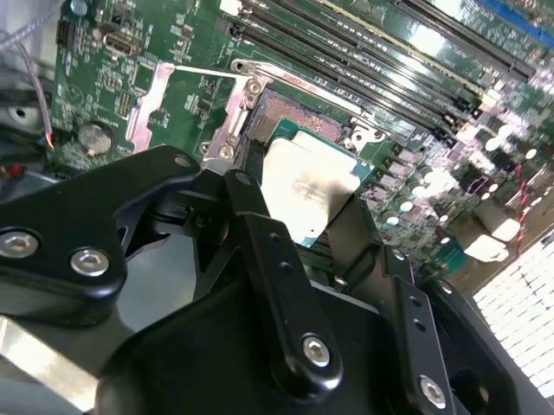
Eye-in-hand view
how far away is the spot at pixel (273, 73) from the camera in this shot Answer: 19.3 cm
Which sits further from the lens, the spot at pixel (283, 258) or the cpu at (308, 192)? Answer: The cpu at (308, 192)
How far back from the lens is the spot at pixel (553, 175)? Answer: 21.4 cm
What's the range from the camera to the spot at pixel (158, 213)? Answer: 10.1 cm
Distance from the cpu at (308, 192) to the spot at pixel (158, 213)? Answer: 6.9 cm
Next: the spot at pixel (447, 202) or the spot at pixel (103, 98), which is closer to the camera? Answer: The spot at pixel (103, 98)
